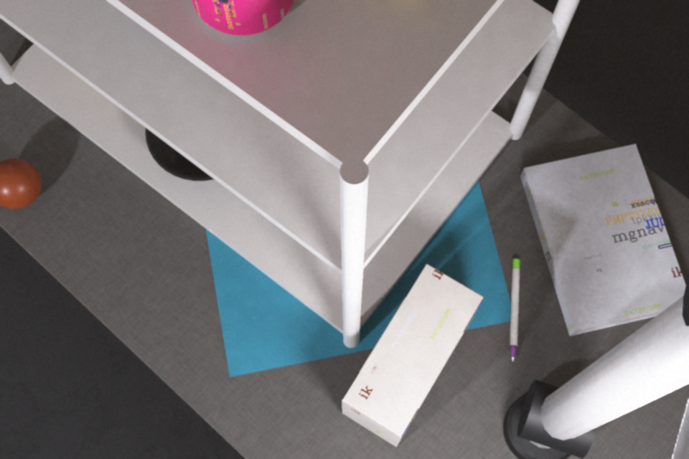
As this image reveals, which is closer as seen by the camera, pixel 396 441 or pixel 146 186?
pixel 396 441

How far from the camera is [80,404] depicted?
1665mm

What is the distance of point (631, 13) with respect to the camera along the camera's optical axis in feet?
6.278

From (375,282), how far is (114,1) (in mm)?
506

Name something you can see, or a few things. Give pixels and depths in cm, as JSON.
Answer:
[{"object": "pen", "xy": [514, 306], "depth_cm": 102.4}, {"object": "book", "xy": [603, 239], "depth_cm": 103.1}]

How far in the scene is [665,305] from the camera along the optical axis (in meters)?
1.007

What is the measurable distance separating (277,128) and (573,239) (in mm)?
386

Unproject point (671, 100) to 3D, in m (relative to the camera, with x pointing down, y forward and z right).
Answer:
(-0.255, 1.851, 0.647)

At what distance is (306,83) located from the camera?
574 mm

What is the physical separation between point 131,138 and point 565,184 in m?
0.499

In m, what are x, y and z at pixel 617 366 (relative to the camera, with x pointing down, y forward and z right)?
(0.092, 0.625, 0.182)

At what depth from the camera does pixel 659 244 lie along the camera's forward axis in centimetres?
102.9

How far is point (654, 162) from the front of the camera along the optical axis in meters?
1.809

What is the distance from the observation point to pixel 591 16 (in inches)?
75.24

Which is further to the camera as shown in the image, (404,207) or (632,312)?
(632,312)

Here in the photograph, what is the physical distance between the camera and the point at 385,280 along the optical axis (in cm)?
102.6

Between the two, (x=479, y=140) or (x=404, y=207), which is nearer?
(x=404, y=207)

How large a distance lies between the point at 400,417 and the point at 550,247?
271 mm
